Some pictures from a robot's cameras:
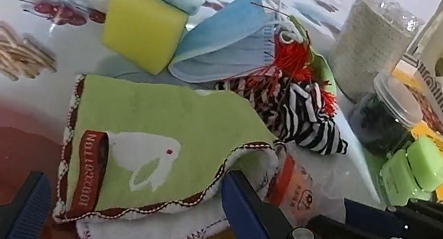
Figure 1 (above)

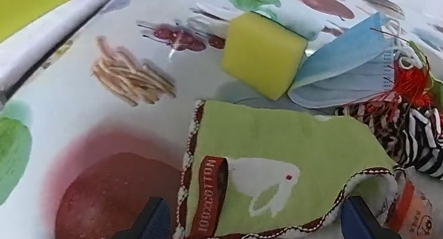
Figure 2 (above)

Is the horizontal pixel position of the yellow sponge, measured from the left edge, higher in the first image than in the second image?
no

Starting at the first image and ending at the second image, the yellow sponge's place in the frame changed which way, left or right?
right

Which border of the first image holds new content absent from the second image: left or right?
right

